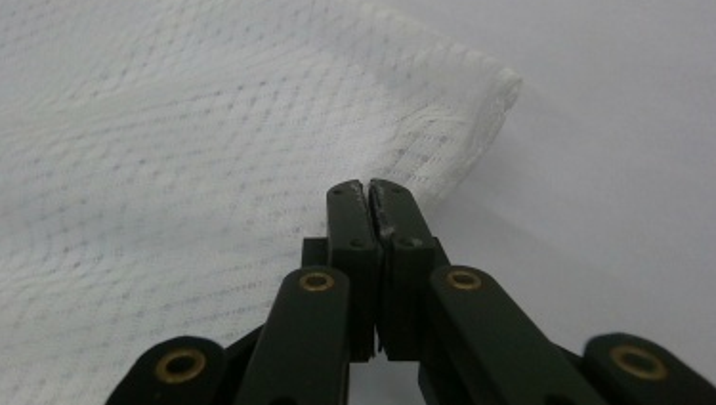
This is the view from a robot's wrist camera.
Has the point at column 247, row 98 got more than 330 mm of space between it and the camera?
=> no
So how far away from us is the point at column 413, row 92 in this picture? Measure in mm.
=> 131
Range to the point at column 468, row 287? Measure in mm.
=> 70
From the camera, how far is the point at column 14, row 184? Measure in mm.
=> 136
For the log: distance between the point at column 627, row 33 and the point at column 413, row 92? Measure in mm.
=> 90
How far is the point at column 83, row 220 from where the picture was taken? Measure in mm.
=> 120
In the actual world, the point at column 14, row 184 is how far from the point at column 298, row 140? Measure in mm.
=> 101
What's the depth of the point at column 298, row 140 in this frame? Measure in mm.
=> 124
